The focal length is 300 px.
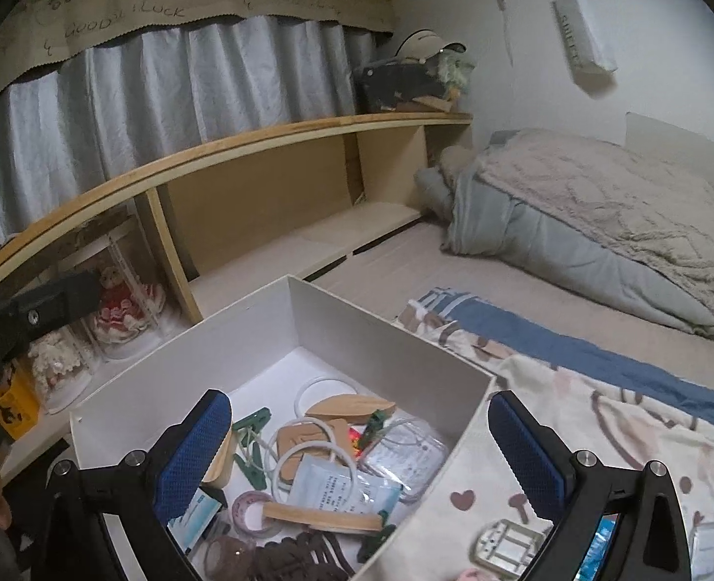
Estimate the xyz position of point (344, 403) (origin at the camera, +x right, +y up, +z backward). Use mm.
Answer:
(-14, -123, -318)

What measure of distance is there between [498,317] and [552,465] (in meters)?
0.419

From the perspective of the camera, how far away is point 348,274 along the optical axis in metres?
0.623

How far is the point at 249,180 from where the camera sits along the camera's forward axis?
702mm

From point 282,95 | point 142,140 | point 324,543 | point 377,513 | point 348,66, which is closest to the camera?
point 324,543

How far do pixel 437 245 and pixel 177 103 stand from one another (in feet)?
2.413

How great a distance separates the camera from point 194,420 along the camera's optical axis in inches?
3.17

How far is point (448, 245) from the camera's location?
0.662 meters

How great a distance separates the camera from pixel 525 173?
21.94 inches

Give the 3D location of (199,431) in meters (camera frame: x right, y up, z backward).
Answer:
(-0.049, -0.043, -0.079)

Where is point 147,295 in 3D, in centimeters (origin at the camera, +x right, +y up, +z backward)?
(-35.7, -0.4, -43.2)

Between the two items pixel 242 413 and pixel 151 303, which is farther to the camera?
pixel 151 303

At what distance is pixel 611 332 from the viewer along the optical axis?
0.396 m

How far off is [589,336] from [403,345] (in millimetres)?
366

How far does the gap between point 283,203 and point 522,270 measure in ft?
2.048

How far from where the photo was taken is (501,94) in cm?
80.4

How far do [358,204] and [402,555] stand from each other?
944 mm

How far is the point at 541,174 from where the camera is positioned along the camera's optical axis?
21.26 inches

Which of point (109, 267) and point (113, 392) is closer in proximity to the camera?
point (113, 392)

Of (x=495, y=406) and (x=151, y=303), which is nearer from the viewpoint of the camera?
(x=495, y=406)

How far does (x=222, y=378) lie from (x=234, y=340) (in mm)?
51

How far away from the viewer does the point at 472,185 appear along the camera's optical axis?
60.5 cm

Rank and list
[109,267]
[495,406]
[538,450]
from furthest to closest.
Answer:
[109,267]
[495,406]
[538,450]
